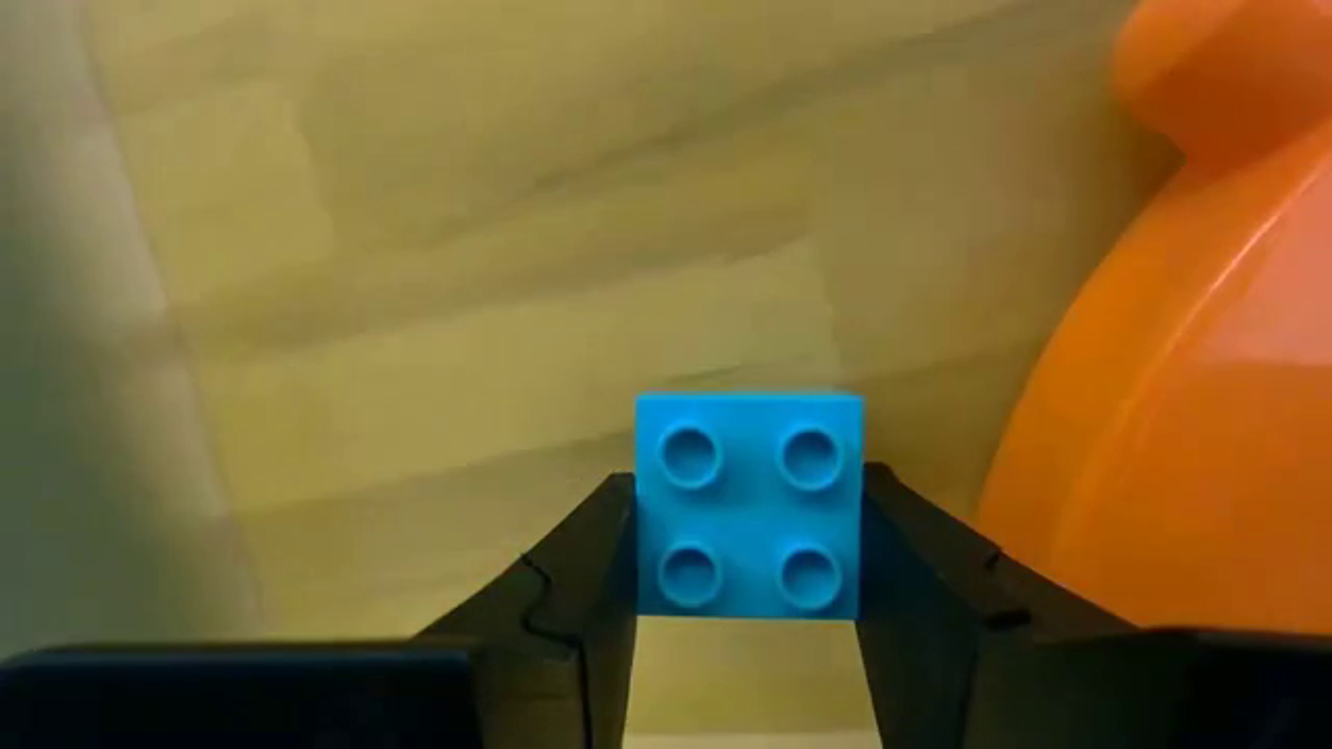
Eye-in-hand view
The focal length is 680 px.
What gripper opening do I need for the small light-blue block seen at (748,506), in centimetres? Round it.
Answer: Around 3 cm
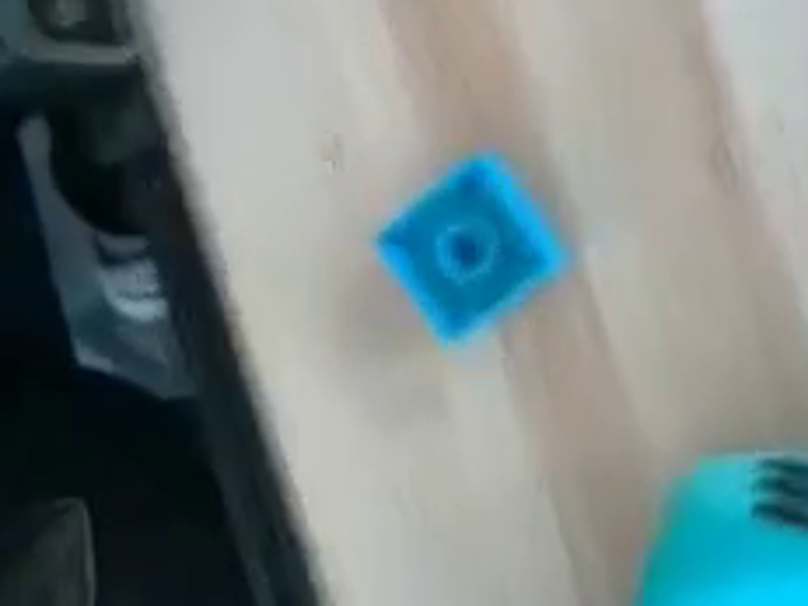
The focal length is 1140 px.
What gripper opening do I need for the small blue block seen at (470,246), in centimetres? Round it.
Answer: Around 4 cm
